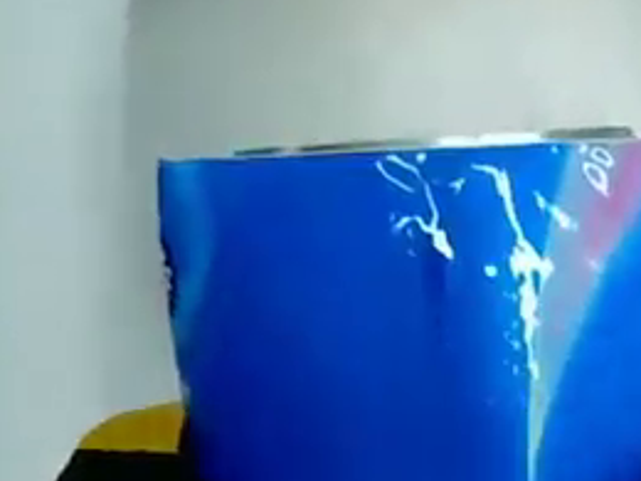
Input: What's the camera's distance to point (405, 420), in meters? No need to be exact.
Output: 0.08 metres
Input: depth of point (398, 445)
[meters] No need to be exact.
Output: 0.08 metres
Input: Find the depth of point (89, 240). [meters] No need to be exact.
Output: 0.16 metres
Input: Let me know whether point (627, 124) is farther from the camera than 0.2 metres. True or false?
Output: false
Input: Depth to point (464, 159), please. [meters] No need to be exact.
Output: 0.08 metres
